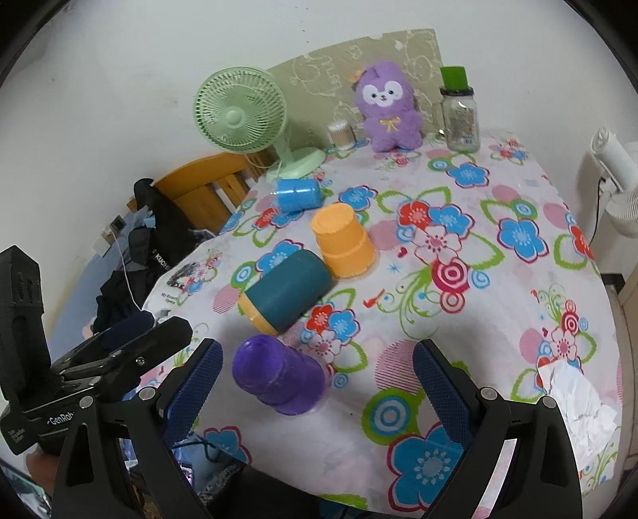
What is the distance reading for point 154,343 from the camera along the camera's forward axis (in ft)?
0.343

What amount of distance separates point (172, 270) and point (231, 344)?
0.566 m

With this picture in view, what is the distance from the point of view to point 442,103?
360 millimetres

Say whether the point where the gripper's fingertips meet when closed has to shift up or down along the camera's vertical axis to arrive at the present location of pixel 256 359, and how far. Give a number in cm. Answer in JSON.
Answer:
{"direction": "down", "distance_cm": 3.5}

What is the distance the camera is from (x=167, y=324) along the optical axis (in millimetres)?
116

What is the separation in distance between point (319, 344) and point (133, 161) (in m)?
1.177

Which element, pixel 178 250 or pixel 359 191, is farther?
pixel 178 250

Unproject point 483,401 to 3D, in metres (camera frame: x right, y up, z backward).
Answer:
(0.056, -0.044, -0.061)

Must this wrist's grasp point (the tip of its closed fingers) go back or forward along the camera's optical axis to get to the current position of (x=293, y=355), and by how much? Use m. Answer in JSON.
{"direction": "forward", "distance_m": 0.067}

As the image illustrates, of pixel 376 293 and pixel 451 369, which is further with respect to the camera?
pixel 376 293

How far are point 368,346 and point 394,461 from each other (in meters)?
0.123

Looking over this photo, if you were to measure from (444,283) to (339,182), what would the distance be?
12.55 inches

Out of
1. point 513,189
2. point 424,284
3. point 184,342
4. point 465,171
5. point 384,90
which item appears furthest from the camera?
point 384,90

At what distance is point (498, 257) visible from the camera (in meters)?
0.243

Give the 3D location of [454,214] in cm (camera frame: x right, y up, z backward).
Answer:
(20.1, 8.6, -31.2)

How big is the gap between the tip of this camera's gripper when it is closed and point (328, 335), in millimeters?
148

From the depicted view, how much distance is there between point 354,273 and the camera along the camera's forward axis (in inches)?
11.81

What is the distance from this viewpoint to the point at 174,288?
23.28 inches

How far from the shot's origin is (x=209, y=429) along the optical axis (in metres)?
0.239

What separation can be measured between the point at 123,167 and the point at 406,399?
4.581 feet

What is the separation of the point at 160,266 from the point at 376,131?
939mm

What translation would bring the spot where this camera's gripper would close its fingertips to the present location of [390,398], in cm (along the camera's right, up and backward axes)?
(6.8, -8.2, -7.3)

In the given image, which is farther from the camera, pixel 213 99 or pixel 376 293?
pixel 213 99

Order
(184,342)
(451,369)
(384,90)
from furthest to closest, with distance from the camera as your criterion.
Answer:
(384,90) → (184,342) → (451,369)

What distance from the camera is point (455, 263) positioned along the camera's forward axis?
0.863 ft

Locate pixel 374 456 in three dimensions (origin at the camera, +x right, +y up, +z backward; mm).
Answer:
(51, -164, -171)

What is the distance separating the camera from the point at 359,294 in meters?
0.292
